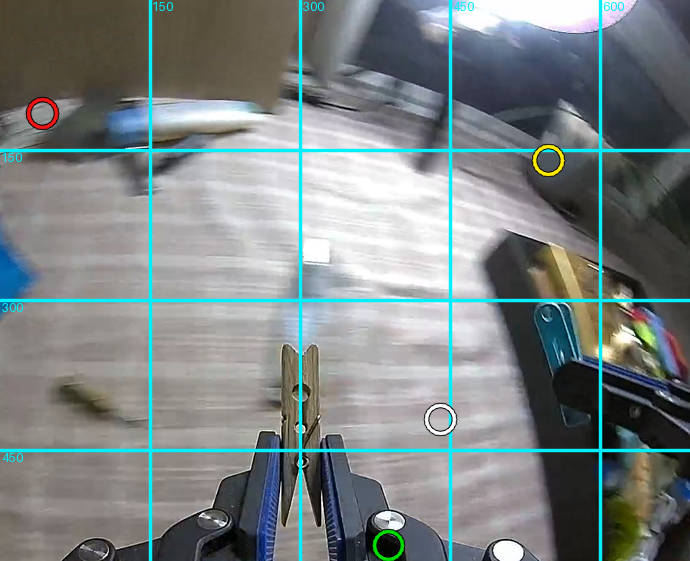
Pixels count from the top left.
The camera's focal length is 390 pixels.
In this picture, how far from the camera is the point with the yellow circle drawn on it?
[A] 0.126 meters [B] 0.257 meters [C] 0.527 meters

[C]

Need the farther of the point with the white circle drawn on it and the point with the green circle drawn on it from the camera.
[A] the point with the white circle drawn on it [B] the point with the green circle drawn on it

[A]

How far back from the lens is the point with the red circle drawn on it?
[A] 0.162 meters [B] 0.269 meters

[B]

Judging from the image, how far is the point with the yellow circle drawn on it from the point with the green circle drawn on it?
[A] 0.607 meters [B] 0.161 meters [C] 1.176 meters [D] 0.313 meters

[A]

